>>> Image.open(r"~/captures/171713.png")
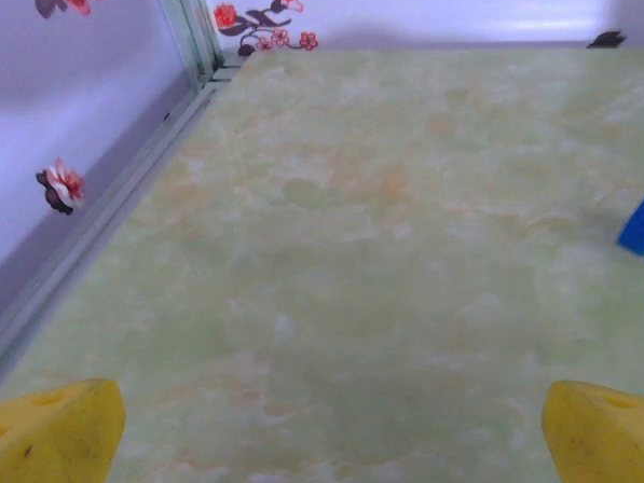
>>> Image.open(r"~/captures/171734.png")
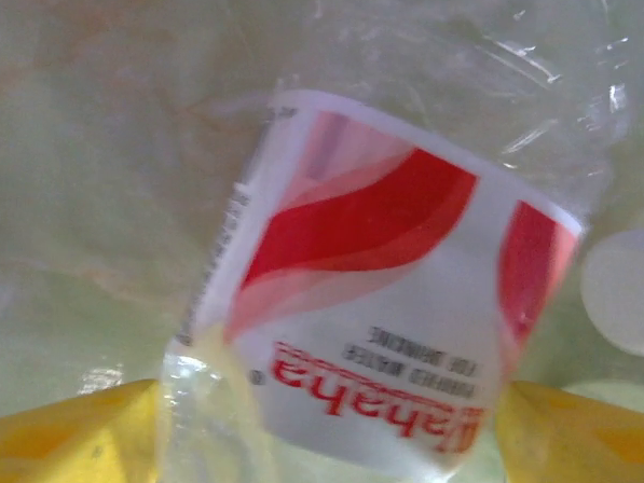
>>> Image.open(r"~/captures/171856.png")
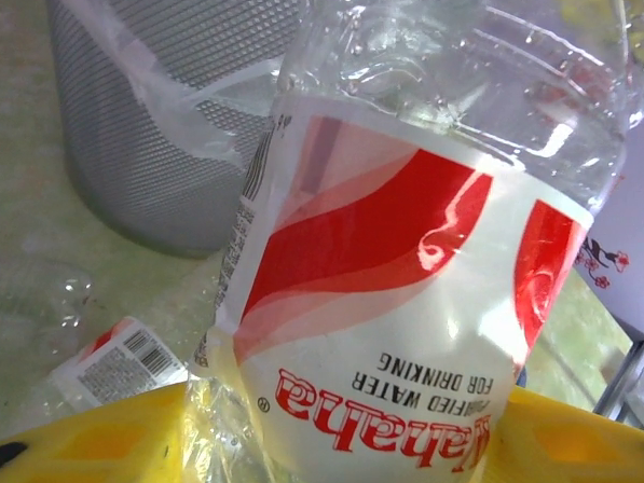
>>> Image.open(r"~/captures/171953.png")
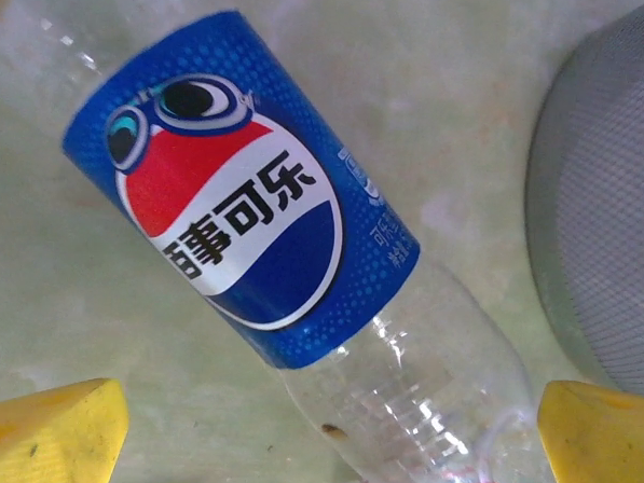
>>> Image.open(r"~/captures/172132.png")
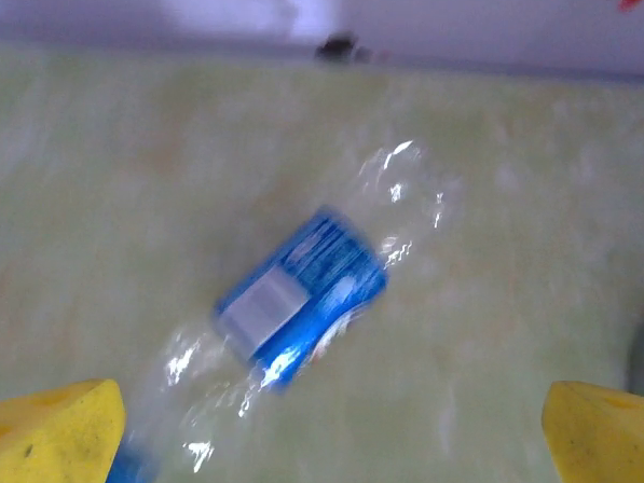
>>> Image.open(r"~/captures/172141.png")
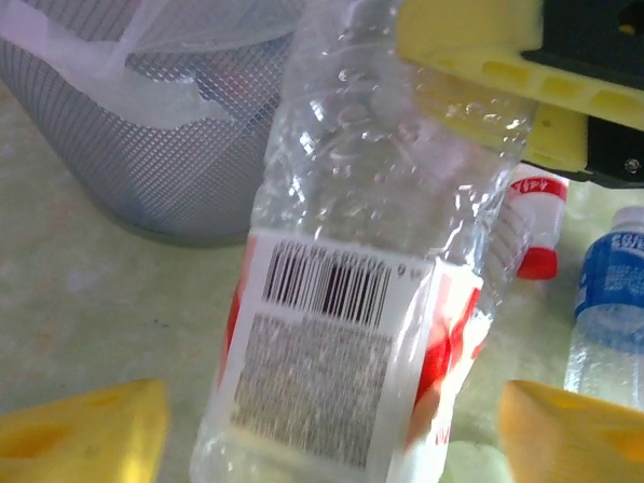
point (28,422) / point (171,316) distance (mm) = 220
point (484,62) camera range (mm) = 88
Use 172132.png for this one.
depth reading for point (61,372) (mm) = 236
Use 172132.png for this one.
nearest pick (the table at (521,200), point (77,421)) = point (77,421)
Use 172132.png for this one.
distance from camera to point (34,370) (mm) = 235
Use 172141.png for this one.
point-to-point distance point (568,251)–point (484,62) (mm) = 328
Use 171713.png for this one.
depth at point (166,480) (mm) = 171
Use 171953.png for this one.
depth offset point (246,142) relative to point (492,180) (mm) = -98
